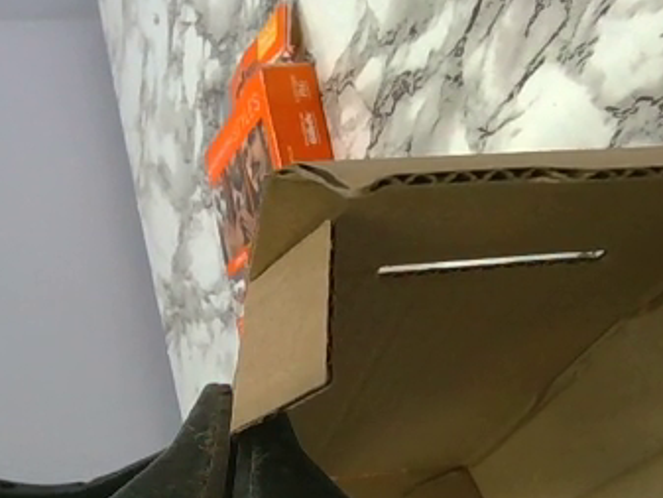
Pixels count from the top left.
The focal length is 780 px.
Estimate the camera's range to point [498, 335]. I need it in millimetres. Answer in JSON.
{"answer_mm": 158}
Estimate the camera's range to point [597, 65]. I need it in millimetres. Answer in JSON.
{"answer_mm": 178}
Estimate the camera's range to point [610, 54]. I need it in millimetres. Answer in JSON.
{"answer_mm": 173}
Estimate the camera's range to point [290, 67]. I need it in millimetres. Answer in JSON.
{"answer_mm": 311}
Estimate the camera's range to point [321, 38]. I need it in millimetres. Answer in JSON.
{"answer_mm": 308}
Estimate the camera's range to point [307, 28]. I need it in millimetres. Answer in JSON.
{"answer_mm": 319}
